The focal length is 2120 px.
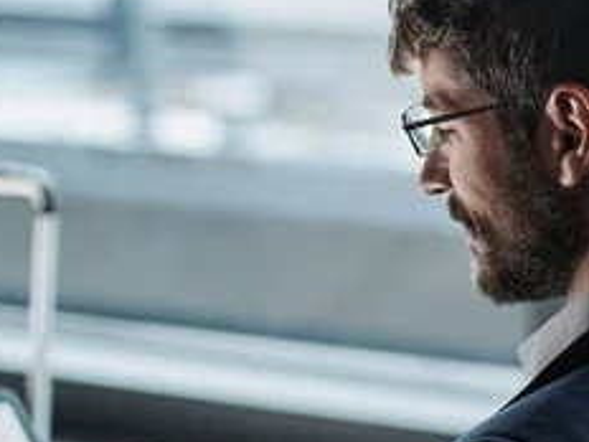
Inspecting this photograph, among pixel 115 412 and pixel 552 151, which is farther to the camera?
pixel 115 412

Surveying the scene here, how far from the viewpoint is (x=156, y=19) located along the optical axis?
176 inches

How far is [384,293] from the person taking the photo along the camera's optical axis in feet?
14.6

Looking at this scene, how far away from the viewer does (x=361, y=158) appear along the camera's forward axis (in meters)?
4.55

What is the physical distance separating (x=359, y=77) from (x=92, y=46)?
606mm

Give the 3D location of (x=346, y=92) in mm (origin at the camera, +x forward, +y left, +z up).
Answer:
(4356, -107, 262)

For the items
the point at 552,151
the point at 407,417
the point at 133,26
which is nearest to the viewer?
the point at 552,151

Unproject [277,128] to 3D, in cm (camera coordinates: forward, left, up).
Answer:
(445, 3, 19)

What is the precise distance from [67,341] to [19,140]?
1.79ft

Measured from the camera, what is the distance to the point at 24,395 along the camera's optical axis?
4.18m

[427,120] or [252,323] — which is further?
[252,323]

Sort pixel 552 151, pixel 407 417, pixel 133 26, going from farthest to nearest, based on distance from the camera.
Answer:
pixel 133 26 > pixel 407 417 > pixel 552 151

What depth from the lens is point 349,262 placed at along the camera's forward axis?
14.9 ft

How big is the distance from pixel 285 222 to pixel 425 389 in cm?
75

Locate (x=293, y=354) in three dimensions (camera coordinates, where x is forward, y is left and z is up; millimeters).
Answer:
(4241, 3, -266)

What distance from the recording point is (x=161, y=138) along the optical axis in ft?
15.0

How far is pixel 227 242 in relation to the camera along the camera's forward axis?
4.57 metres

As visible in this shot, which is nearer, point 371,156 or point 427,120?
point 427,120

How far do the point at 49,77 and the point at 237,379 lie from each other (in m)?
0.89

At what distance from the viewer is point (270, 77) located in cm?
437

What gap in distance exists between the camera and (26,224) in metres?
4.52

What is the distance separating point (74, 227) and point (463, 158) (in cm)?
312

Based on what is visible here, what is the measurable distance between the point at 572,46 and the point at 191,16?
2.93 m
